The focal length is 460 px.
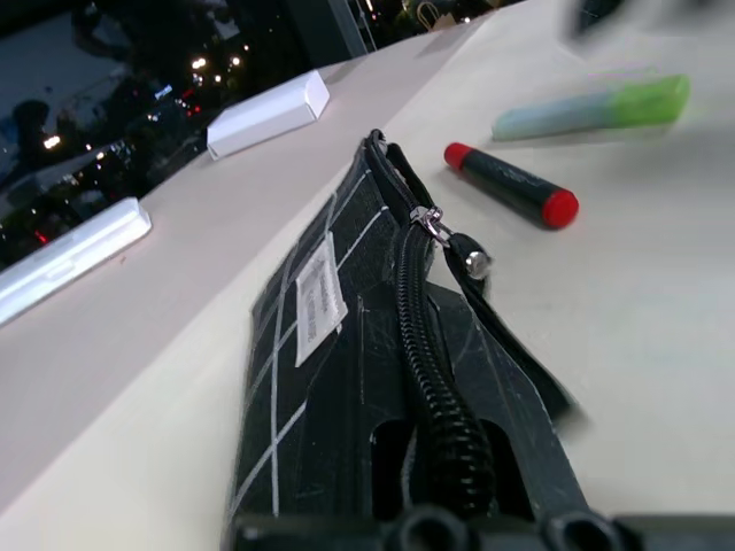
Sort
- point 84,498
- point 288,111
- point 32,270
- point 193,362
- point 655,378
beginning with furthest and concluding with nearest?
point 288,111 → point 32,270 → point 193,362 → point 84,498 → point 655,378

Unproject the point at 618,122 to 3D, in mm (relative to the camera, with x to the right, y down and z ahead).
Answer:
(145, -88, 256)

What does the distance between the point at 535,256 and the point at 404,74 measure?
0.45 m

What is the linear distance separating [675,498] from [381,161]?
0.14 meters

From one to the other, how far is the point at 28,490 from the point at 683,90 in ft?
1.30

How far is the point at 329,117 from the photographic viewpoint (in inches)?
22.18

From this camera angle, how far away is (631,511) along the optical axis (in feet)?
0.38

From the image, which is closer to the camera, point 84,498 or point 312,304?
point 312,304

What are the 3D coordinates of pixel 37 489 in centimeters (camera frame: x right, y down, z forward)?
(-16.5, 10.8, 22.5)

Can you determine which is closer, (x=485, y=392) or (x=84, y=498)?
(x=485, y=392)

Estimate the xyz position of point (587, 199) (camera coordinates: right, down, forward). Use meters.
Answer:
(0.109, -0.037, 0.221)

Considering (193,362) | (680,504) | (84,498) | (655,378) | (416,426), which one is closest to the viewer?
(416,426)

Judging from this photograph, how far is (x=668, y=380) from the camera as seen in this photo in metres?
0.14

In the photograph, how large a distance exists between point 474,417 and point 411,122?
0.39 metres

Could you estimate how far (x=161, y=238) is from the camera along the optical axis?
18.85 inches

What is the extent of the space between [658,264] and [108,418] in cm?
27.9

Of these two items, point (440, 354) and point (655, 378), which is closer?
point (440, 354)

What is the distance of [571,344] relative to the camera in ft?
0.53

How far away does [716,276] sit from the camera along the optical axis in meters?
0.16

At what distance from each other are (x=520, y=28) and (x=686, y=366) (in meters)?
0.49

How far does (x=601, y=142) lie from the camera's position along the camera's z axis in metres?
0.25

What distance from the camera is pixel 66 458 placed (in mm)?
235

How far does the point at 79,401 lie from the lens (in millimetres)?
275
